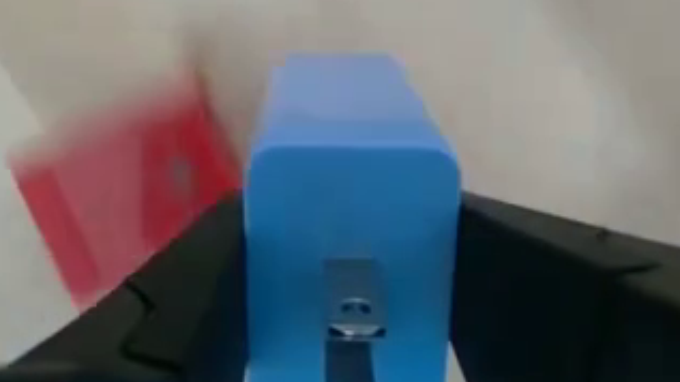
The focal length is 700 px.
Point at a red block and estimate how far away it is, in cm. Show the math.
Location: (116, 187)
Edge pixels: (44, 235), (229, 145)
Span in the image = √((229 − 44)² + (235 − 145)²) = 206 px
Actual span ≈ 5.6 cm
Depth = focal length × actual span ÷ span in the image = 700 × 5.6 ÷ 206 = 19.0 cm
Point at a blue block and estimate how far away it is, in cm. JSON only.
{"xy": [355, 177], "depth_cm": 9.0}
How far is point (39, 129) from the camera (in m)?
0.217
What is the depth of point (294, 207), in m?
0.091
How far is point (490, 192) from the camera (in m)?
0.209
